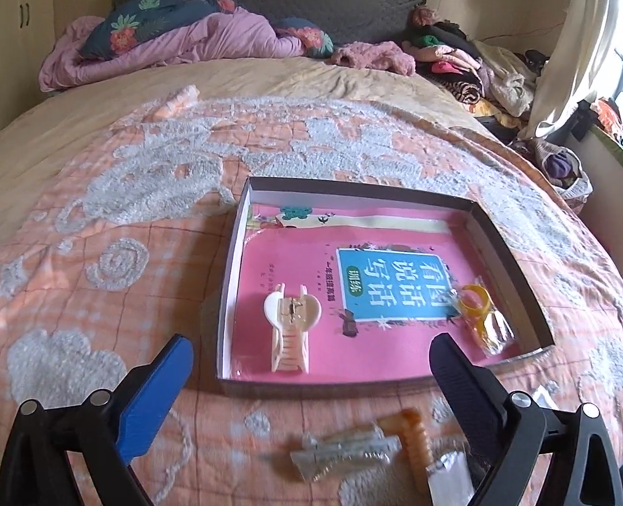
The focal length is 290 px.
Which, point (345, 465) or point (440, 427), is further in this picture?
point (440, 427)

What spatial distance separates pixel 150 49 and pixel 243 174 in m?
1.161

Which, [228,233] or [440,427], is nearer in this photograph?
[440,427]

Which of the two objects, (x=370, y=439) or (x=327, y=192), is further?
(x=327, y=192)

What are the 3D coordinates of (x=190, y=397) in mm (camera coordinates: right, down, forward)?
(-88, 104, 180)

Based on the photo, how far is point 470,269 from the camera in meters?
0.310

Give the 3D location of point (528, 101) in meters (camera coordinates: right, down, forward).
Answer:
(1.238, -0.869, 1.160)

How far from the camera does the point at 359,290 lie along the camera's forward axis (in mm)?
265

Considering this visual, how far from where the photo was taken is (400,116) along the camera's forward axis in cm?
65.9

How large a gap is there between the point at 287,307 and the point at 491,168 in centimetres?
60.0

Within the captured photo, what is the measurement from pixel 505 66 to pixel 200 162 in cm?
181.7

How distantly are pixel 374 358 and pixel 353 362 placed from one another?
0.018 m

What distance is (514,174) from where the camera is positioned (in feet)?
1.781

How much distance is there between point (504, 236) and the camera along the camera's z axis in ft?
1.206

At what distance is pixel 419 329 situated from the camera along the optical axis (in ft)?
0.804

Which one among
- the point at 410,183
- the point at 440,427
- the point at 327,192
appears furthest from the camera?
the point at 410,183

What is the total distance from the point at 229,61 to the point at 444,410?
1.373 metres

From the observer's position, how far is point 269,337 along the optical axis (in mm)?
225

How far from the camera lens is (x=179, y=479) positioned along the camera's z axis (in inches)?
5.42

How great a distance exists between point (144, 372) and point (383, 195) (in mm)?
322

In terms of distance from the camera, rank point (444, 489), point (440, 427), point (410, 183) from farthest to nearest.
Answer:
point (410, 183) → point (440, 427) → point (444, 489)

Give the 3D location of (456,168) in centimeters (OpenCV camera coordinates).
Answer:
(28.1, -16.5, 50.4)

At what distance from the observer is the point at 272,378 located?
7.89 inches
